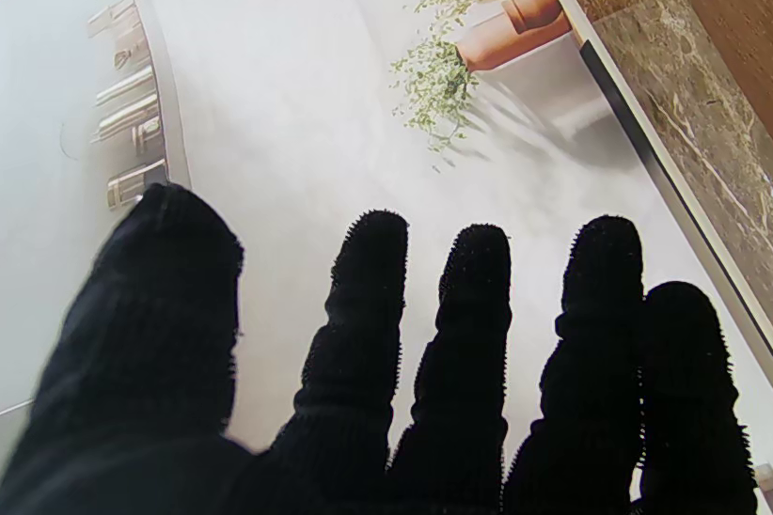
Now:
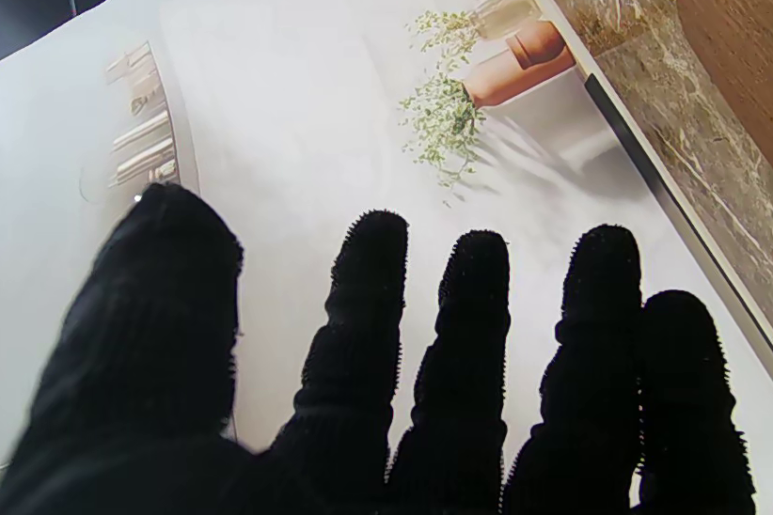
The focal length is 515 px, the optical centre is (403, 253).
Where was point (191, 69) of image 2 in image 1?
[177, 24]
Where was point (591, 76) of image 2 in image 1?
[587, 43]
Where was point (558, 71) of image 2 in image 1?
[553, 37]
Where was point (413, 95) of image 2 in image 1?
[405, 57]
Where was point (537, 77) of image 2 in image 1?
[532, 42]
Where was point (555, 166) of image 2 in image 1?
[547, 134]
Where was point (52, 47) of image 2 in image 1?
out of view
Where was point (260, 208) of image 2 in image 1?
[246, 169]
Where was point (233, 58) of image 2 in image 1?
[221, 14]
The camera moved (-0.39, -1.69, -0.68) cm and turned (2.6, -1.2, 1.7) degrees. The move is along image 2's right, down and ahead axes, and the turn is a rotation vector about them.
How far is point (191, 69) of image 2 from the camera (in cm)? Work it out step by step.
Match in image 1: (177, 24)
Lens distortion: small
Corrected for the turn = (177, 24) rotated by (-2.6, 1.2, -1.7) degrees = (188, 60)
Disparity in y = 60 - 69 = -9 px, too small to triangulate
Depth ≈ 99.2 cm
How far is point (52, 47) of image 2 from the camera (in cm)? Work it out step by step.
Match in image 1: out of view, so can't triangulate
Depth ≈ 117.0 cm
